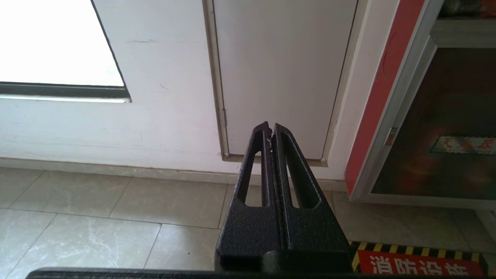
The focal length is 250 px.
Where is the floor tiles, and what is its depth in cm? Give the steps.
Location: (116, 228)
Edges: (30, 247), (156, 236)
Apparent size = sqrt((156 - 30)**2 + (247 - 236)**2) = 126 px
True size ~ 62.2 cm
Distance from the camera = focal length * true size / apparent size = 250 * 62.2 / 126 = 123.4 cm
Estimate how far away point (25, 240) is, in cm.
126.8
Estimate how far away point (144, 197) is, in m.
1.44
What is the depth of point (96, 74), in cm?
120.8
